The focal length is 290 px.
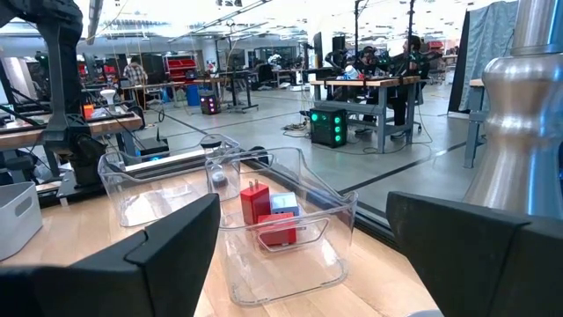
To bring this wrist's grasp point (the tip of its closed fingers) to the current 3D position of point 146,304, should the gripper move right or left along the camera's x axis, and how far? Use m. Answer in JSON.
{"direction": "left", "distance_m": 0.039}

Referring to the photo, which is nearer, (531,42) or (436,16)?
(531,42)

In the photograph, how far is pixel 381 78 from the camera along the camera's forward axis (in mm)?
3243

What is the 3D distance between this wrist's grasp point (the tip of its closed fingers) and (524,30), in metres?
0.128

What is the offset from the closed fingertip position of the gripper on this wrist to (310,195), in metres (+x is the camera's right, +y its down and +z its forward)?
(0.042, 0.048, 0.409)

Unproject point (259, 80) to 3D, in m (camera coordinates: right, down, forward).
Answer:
(-0.408, -1.454, 5.371)

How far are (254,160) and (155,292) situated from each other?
0.663m

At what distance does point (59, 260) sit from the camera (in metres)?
0.424

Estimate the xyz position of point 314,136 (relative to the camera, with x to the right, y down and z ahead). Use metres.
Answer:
(0.432, -0.274, 3.691)

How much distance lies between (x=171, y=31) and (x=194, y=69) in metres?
0.703

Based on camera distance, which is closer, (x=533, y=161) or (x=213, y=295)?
(x=533, y=161)

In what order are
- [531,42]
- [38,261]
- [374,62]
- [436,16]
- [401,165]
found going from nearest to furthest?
[531,42] < [38,261] < [401,165] < [374,62] < [436,16]

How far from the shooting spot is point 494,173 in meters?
0.147

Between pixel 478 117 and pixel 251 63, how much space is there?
384.8 cm

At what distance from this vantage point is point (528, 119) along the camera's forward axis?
132mm

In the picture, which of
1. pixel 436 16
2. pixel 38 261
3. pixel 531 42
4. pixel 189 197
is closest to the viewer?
pixel 531 42

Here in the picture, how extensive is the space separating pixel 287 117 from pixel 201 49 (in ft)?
6.503

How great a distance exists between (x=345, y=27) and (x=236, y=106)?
2408 mm

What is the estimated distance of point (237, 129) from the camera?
4.306 meters

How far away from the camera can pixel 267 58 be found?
5.308 metres

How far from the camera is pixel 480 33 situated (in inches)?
175.10

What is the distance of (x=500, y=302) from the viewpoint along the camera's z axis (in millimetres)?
60

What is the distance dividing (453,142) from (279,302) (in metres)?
3.844

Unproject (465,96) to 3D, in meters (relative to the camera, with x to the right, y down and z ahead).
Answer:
(3.125, -1.044, 4.798)

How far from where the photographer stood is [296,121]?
4.600m

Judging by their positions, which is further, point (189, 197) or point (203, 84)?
point (203, 84)

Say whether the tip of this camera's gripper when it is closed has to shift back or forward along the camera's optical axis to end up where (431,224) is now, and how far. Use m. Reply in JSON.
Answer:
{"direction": "back", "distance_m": 0.028}
